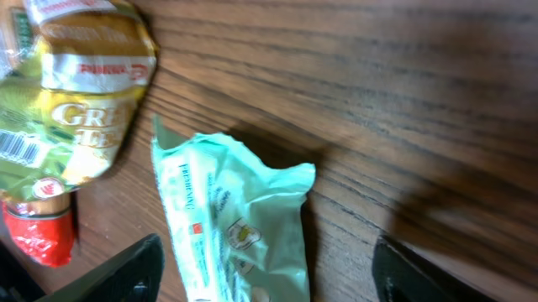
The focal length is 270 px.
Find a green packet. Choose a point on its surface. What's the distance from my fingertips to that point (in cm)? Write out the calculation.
Where the fingertips would meet: at (265, 249), depth ≈ 9.5 cm
Green packet: at (234, 200), depth ≈ 9.9 cm
Forward = object depth - fingertip depth = 9.9 - 9.5 = 0.4 cm
Right of the fingertips ≈ -1.2 cm
Down from the fingertips ≈ -1.7 cm
Total distance = √(forward² + right² + down²) = √(0.4² + (-1.2)² + (-1.7)²) = 2.1 cm
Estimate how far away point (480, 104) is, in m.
0.08
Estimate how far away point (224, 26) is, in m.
0.12
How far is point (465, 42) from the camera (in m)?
0.08
